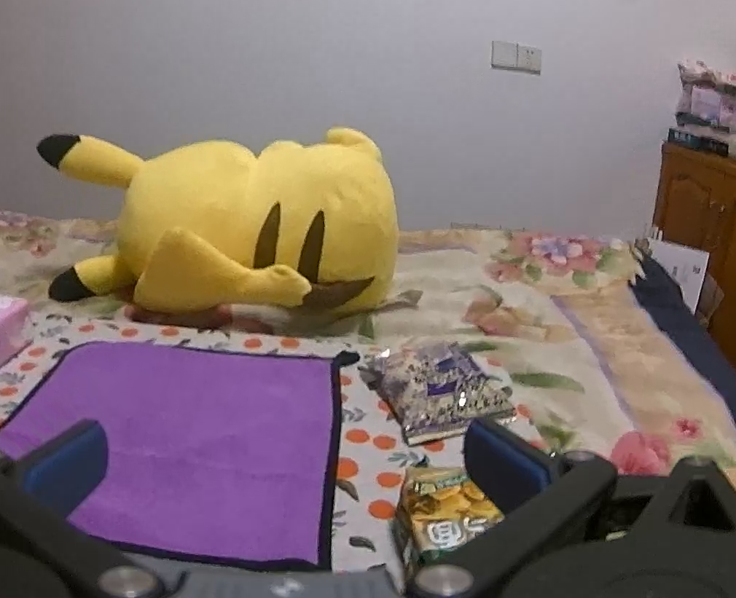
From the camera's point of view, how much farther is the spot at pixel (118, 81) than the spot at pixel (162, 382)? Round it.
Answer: Close to 1.1 m.
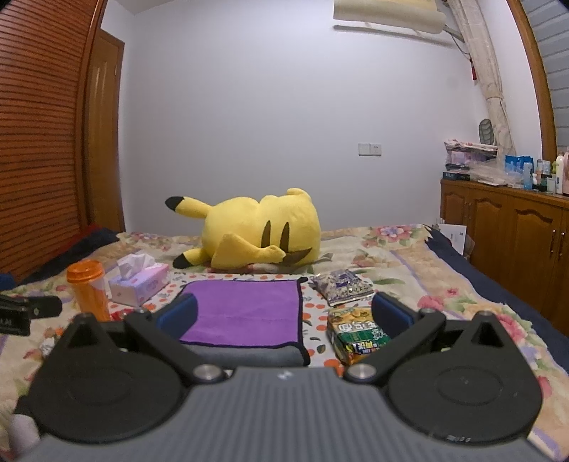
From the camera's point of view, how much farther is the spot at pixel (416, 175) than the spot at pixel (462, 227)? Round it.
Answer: Close to 0.3 m.
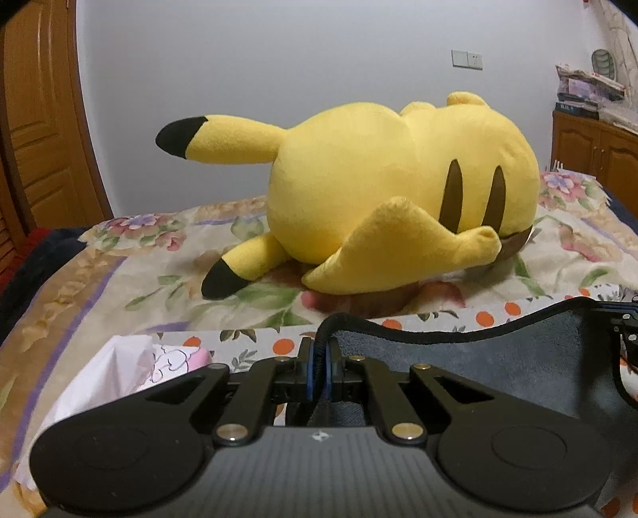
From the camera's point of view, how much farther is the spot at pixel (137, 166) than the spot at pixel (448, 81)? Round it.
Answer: Close to 0.2 m.
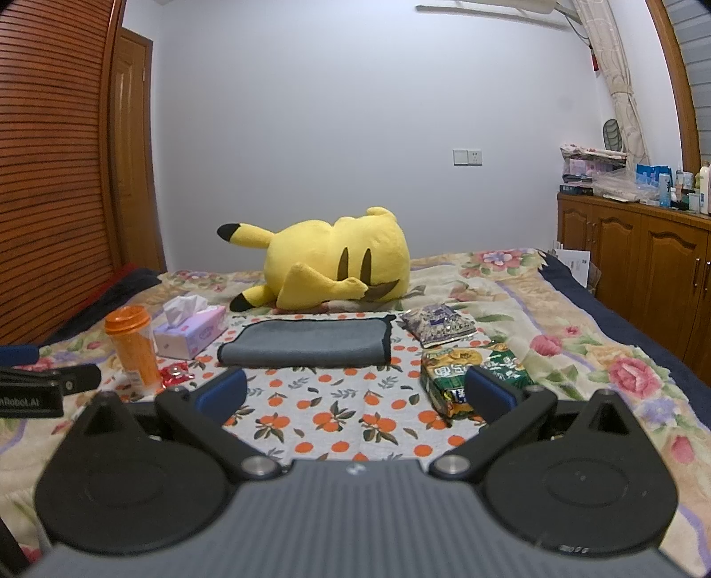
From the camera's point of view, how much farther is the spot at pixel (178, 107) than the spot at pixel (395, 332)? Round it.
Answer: Close to 1.1 m.
